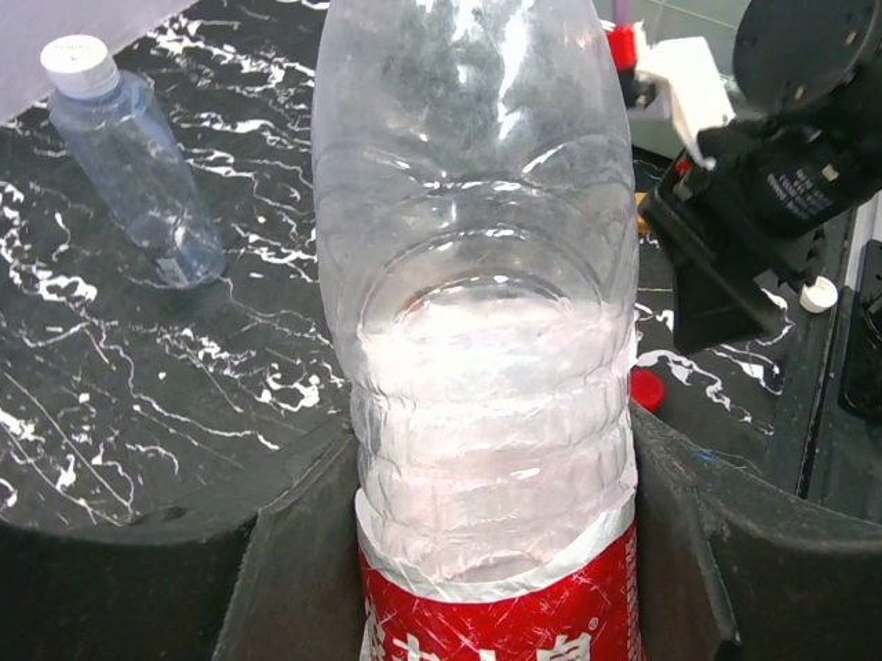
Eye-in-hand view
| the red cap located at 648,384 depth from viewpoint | 44.4 centimeters. |
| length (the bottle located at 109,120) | 17.8 centimeters. |
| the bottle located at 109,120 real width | 5.4 centimeters. |
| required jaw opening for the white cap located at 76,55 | 3.2 centimeters. |
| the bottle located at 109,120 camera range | 32.7 centimeters. |
